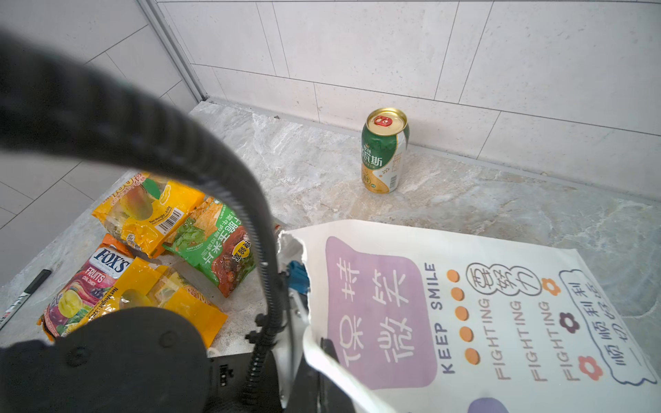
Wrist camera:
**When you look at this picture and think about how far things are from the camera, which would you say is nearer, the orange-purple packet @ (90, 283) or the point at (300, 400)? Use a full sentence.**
From the camera's viewpoint, the closer of the orange-purple packet @ (90, 283) and the point at (300, 400) is the point at (300, 400).

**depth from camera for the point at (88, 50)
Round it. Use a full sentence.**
Seen from the camera, the point at (88, 50) lies at a depth of 19 in.

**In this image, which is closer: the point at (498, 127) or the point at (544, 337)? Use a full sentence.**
Looking at the point at (498, 127) and the point at (544, 337), what sits nearer the lens is the point at (544, 337).

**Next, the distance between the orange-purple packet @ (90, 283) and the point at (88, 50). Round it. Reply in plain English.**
Straight-line distance, the orange-purple packet @ (90, 283) to the point at (88, 50): 18 in.

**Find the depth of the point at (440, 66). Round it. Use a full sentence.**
The point at (440, 66) has a depth from the camera of 14 in.

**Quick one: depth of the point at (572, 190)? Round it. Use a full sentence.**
The z-distance from the camera to the point at (572, 190) is 14 in.

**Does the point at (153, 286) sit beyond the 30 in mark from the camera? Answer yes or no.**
No.

